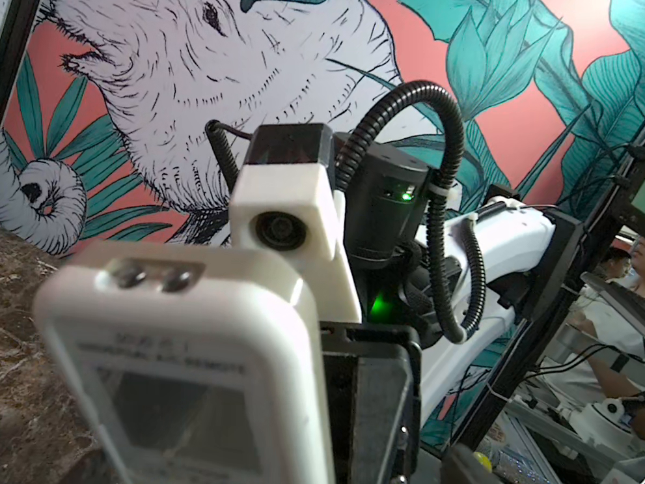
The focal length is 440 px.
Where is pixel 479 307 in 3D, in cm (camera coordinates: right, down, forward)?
(11.6, 4.5, 35.2)

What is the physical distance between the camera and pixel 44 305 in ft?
0.223

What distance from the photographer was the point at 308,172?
144 mm

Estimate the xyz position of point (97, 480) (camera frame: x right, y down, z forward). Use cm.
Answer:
(-4.6, 4.5, 8.6)

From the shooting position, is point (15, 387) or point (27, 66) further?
point (27, 66)

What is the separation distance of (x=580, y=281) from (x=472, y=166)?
23.3cm

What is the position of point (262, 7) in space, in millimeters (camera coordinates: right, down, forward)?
(-101, -361, 697)

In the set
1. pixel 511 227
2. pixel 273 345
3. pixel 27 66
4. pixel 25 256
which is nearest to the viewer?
pixel 273 345

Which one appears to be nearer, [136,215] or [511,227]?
[511,227]

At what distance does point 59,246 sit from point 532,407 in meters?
1.242

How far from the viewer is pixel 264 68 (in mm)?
717

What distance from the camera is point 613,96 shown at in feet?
2.344

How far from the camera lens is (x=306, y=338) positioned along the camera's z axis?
0.217 ft

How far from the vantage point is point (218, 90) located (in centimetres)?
72.7

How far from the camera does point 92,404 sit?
78mm

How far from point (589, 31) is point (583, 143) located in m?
0.155

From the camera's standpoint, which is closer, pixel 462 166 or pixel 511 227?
pixel 511 227

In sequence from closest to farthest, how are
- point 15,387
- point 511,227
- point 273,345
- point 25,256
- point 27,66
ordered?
point 273,345
point 511,227
point 15,387
point 25,256
point 27,66

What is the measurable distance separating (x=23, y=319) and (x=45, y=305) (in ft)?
2.029

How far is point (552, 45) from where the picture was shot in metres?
0.696

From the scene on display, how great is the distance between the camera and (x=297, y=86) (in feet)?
2.363

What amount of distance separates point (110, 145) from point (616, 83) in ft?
2.728

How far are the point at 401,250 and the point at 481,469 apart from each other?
17.7 centimetres
